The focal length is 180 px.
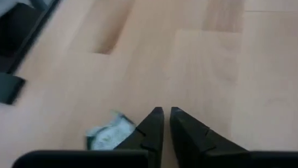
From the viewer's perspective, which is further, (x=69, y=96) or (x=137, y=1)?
(x=137, y=1)

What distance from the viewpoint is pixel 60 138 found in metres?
0.118

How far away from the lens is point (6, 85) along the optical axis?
0.471 feet

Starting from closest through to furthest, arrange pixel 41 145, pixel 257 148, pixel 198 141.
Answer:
pixel 198 141 → pixel 257 148 → pixel 41 145

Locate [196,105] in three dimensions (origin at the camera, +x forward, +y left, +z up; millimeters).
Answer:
(107, -29, -13)

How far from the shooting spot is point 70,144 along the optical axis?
115mm

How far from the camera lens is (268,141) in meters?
0.093

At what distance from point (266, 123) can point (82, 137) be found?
11.1 centimetres

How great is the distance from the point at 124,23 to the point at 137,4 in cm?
2.3

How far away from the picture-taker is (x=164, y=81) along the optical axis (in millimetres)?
119

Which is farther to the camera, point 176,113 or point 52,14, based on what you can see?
point 52,14

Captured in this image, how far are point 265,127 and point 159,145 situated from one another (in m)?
0.068

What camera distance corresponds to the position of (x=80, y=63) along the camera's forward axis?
0.141 meters

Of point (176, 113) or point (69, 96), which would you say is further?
point (69, 96)

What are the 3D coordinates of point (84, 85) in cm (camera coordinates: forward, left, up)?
(13.1, 4.8, -0.1)

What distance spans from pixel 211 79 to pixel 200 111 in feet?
0.075

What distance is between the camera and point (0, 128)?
131mm

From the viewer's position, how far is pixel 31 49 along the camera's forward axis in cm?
16.1

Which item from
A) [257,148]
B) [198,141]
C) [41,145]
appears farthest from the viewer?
[41,145]

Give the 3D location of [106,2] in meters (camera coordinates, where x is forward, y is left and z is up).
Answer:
(0.168, 0.041, 0.078)

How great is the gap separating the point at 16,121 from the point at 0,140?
1.6 centimetres

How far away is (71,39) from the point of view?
15.6cm
